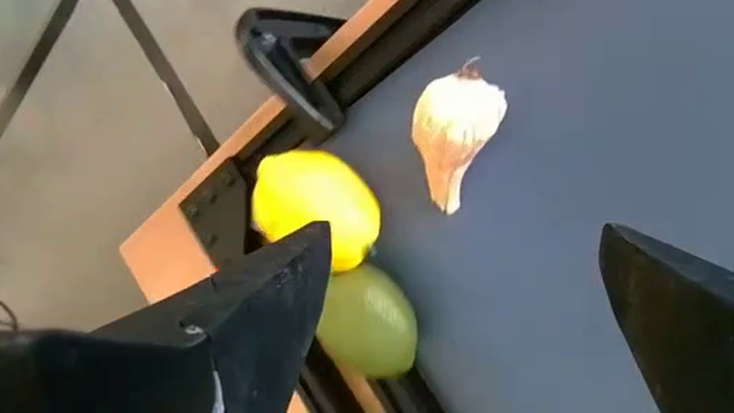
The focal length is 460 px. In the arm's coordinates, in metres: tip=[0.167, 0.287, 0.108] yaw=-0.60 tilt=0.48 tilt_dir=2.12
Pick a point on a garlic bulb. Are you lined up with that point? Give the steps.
Garlic bulb: pixel (453, 136)
Going straight down, the gripper lands at: (556, 169)
Offset right in the picture ≈ -0.033 m
Offset up in the picture ≈ 0.017 m
Picture right, in the arm's axes = (cos(yaw), sin(yaw)) = (cos(-0.60), sin(-0.60)) = (0.825, -0.565)
Picture up, in the arm's axes = (-sin(yaw), cos(yaw)) = (0.565, 0.825)
Move = offset right * picture right + offset up * picture up = -0.033 * (0.825, -0.565) + 0.017 * (0.565, 0.825) = (-0.018, 0.033) m
New position = tip + move = (0.167, 0.287) + (-0.018, 0.033) = (0.149, 0.320) m
Length of the move = sqrt((-0.018)^2 + 0.033^2) = 0.038 m
Lined up (within 0.02 m)? 0.038 >= 0.02, so no
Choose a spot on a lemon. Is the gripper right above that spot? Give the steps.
Lemon: pixel (316, 204)
Going straight down, the gripper lands at: (556, 169)
Offset right in the picture ≈ -0.098 m
Offset up in the picture ≈ -0.016 m
Picture right, in the arm's axes = (cos(yaw), sin(yaw)) = (cos(-0.60), sin(-0.60)) = (0.825, -0.565)
Picture up, in the arm's axes = (-sin(yaw), cos(yaw)) = (0.565, 0.825)
Move = offset right * picture right + offset up * picture up = -0.098 * (0.825, -0.565) + (-0.016) * (0.565, 0.825) = (-0.090, 0.042) m
New position = tip + move = (0.167, 0.287) + (-0.090, 0.042) = (0.077, 0.329) m
Length of the move = sqrt((-0.090)^2 + 0.042^2) = 0.099 m
Lined up (within 0.02 m)? 0.099 >= 0.02, so no
